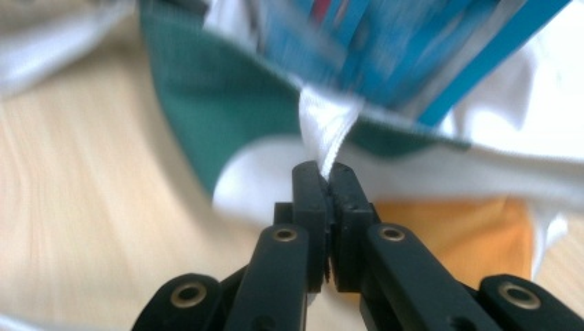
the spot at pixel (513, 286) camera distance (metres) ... 0.062
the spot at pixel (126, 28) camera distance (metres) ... 0.255
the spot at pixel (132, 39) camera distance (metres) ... 0.250
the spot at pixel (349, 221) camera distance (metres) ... 0.078
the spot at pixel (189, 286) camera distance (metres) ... 0.063
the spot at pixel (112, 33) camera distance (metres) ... 0.251
